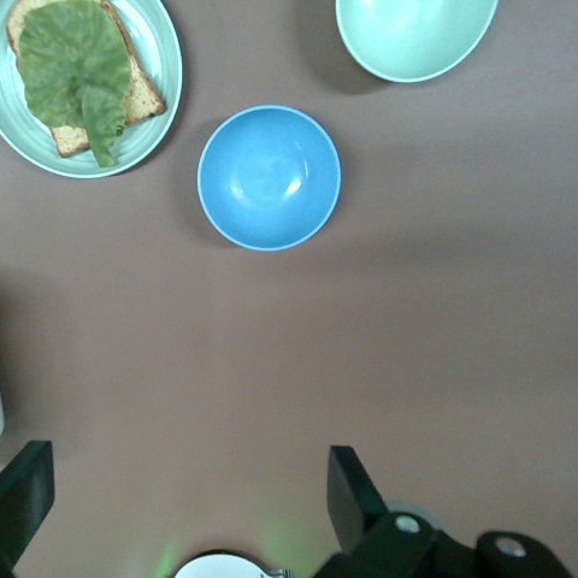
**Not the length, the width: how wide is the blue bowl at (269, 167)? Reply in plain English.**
Best guess: 5.3 inches.

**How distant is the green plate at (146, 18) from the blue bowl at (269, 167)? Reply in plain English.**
My estimate is 7.2 inches.

